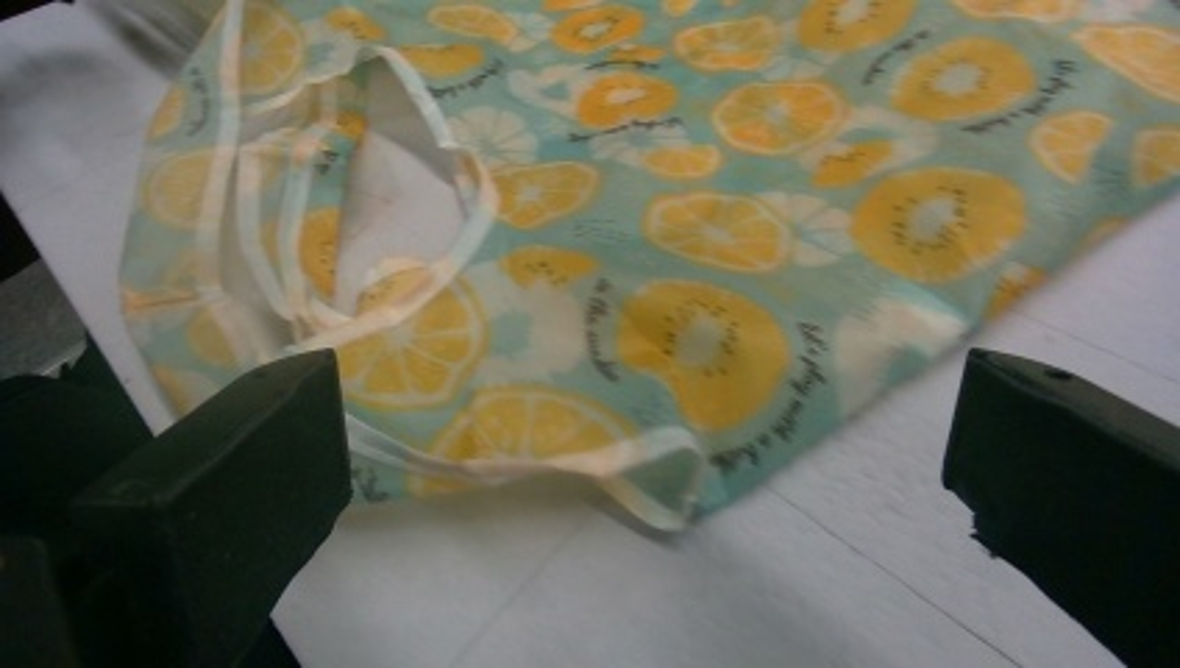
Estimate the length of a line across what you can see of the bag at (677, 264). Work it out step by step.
Physical size ≈ 30.4 cm
Endpoints: (123, 264), (1061, 264)
Size in pixels = 1061 − 123 = 938 px
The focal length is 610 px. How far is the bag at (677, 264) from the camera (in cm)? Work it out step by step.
Distance = focal length × physical size ÷ size in pixels = 610 × 30.4 ÷ 938 = 19.8 cm
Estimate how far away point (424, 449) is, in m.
0.15
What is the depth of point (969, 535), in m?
0.14
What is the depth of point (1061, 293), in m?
0.18
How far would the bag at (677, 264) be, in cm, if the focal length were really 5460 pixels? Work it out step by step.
Distance = focal length × physical size ÷ size in pixels = 5460 × 30.4 ÷ 938 = 177.0 cm
